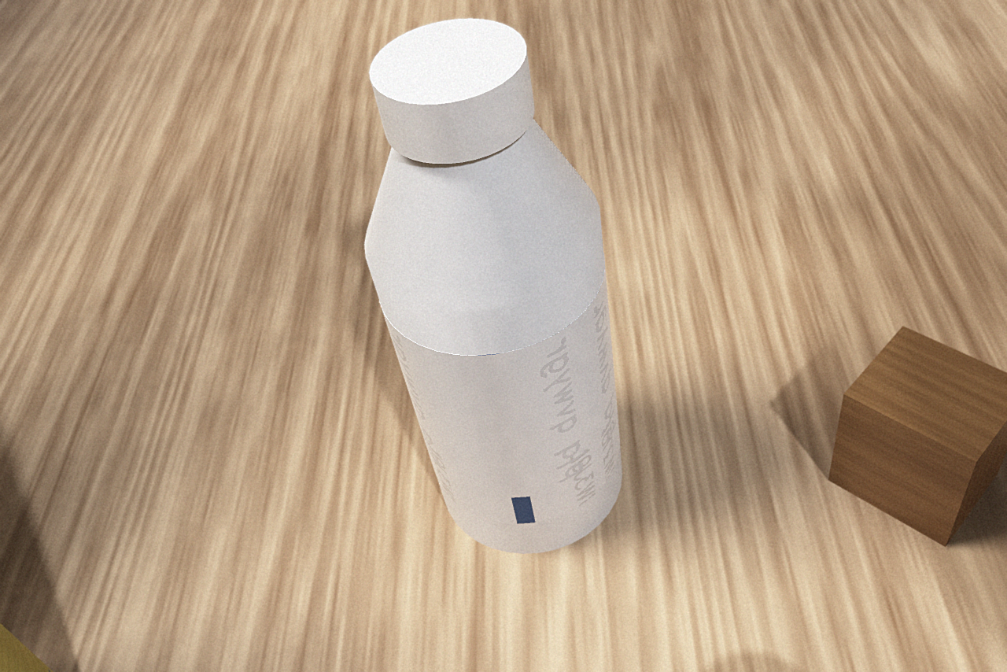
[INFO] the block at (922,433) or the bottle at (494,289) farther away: block
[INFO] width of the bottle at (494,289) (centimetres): 4.9
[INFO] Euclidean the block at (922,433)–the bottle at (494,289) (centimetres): 11.0
